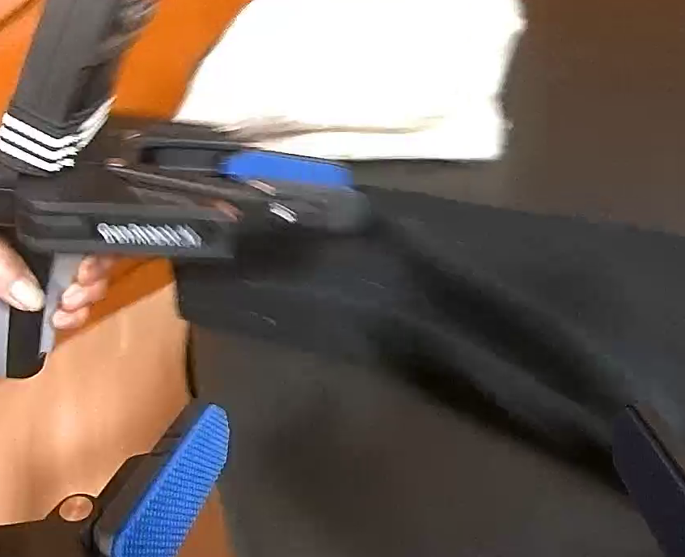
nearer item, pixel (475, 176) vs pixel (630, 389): Pixel (630, 389)
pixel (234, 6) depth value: 64 cm
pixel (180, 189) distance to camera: 17 cm
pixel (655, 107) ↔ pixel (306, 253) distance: 22 cm
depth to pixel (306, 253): 24 cm
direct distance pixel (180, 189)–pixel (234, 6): 60 cm
